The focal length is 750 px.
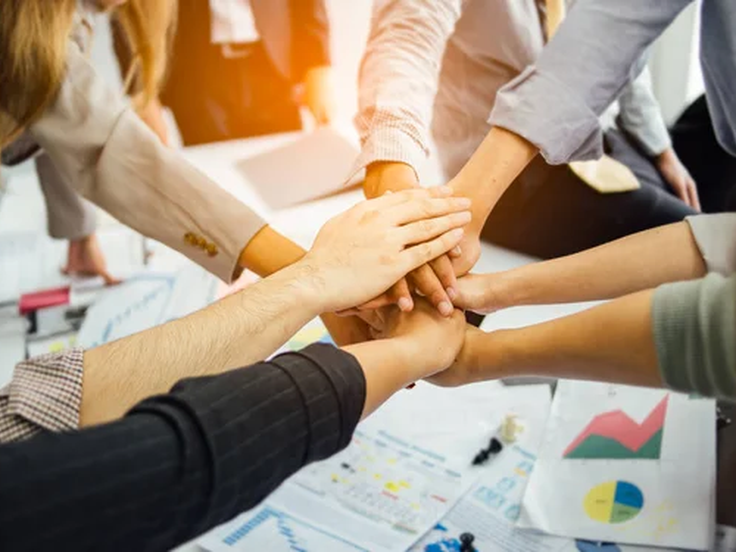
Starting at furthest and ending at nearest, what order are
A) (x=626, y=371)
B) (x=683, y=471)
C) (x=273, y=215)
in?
(x=273, y=215) > (x=683, y=471) > (x=626, y=371)

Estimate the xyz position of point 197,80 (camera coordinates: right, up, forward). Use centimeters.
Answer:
(-34, 40, 151)

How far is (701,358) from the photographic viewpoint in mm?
520

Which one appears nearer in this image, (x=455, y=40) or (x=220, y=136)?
(x=455, y=40)

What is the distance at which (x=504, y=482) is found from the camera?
2.74 ft

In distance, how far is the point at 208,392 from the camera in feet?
1.66

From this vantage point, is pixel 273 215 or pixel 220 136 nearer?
pixel 273 215

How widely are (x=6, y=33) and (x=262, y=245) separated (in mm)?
366

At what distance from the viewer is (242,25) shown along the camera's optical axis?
141 cm

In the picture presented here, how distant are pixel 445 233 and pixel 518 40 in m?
0.30

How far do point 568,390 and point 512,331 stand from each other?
221 millimetres

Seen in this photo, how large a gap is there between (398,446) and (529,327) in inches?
9.7

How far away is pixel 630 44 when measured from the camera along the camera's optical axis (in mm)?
862

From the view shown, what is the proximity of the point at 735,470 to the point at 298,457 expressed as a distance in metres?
0.29

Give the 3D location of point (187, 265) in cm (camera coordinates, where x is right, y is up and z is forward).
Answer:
(-30, 2, 124)

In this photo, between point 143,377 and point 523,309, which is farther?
point 523,309

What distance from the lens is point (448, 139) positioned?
3.31 ft

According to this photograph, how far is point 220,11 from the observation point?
54.6 inches

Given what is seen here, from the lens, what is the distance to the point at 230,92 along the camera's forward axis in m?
1.51

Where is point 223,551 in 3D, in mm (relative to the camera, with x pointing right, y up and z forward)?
(-149, -283, 765)

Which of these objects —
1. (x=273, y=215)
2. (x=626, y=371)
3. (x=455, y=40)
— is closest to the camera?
(x=626, y=371)

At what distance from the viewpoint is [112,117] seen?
0.89 metres

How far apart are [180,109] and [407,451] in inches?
36.8
